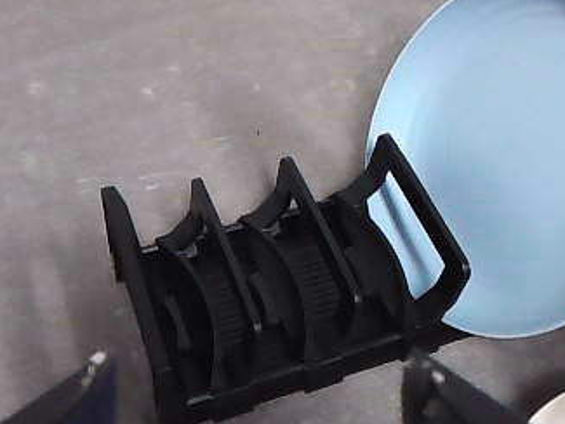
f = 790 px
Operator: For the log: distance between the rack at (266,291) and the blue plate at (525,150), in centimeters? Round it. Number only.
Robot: 17
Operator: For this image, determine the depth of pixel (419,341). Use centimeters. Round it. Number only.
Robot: 47
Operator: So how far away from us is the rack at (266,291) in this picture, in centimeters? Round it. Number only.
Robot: 47
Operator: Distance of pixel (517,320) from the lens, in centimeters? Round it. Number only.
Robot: 43
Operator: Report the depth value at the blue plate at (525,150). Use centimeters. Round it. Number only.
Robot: 46
